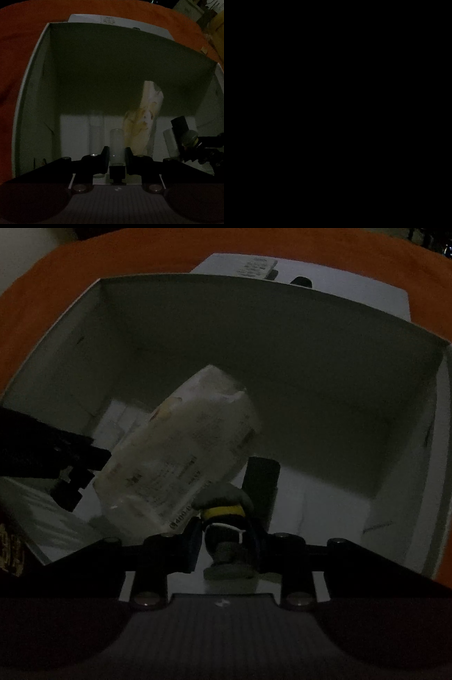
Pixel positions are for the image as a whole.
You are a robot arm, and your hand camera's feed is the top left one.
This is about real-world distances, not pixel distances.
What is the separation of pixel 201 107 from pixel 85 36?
0.316 metres

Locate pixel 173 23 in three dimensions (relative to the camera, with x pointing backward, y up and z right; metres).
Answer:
(-0.512, 0.487, 0.320)

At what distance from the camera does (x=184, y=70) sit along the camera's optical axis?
9.77 inches

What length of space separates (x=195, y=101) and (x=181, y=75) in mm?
92

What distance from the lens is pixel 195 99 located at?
0.986 ft

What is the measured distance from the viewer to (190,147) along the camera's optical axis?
0.200 metres

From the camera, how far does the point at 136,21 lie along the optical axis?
359mm

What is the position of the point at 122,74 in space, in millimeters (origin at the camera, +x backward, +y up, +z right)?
(-263, 78, 21)

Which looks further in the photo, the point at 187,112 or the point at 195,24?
the point at 195,24

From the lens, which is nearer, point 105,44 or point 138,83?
point 105,44

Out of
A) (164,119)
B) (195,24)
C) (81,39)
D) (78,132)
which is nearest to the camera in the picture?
(81,39)

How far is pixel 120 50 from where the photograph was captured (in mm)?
199

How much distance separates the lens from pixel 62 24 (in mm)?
140

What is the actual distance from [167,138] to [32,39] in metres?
0.449

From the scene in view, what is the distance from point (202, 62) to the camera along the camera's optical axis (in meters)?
0.217

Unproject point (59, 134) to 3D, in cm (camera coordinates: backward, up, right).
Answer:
(-21.4, -3.8, -9.4)

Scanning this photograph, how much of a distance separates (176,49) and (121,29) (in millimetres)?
109

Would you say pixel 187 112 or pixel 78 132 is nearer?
pixel 78 132

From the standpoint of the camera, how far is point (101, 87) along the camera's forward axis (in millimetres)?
264

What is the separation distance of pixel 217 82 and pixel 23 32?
572 mm

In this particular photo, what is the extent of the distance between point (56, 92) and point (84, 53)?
91 millimetres

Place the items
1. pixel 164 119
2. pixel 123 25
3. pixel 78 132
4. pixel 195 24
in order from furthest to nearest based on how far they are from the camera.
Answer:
pixel 195 24
pixel 123 25
pixel 164 119
pixel 78 132

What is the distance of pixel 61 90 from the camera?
243 mm
